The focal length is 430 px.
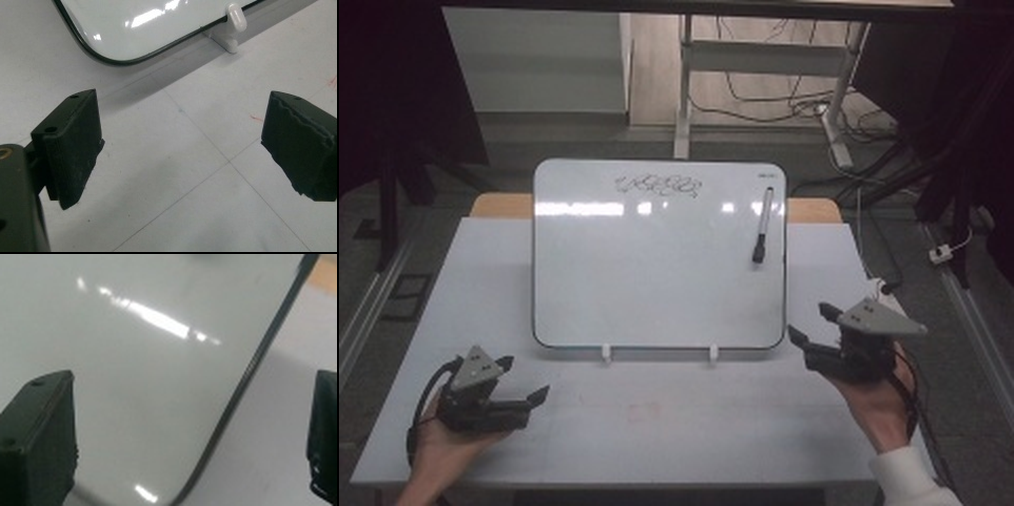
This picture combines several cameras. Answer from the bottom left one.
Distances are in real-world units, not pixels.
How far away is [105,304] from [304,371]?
0.590 ft

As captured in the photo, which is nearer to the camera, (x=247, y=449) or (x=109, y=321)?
(x=109, y=321)

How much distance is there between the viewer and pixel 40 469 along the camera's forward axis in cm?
7.4

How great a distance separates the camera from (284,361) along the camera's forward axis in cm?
33.3

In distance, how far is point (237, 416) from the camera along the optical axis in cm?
28.8

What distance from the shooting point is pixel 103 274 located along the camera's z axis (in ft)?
0.711

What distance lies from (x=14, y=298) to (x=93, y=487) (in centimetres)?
11.0

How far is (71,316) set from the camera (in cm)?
21.8

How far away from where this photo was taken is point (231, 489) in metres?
0.249

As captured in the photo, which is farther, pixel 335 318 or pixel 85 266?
pixel 335 318

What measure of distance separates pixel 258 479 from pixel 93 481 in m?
0.105

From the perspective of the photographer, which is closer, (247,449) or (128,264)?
(128,264)

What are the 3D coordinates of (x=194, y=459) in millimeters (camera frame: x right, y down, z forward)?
(11, 36, 192)

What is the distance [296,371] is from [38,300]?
0.651ft

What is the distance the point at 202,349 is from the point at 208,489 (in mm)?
92

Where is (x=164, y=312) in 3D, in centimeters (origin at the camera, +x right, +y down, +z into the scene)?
(-0.2, -3.2, 20.5)

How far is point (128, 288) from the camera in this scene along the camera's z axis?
0.212m

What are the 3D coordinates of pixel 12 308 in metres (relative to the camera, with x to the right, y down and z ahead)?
(-0.084, -0.039, 0.228)

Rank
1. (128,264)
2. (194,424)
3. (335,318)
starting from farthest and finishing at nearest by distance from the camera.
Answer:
(335,318)
(128,264)
(194,424)

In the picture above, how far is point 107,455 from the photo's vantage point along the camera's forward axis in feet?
0.663

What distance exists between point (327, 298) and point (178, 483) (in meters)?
0.279

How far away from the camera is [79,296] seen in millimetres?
218

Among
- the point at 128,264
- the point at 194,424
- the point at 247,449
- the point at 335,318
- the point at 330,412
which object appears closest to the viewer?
the point at 330,412
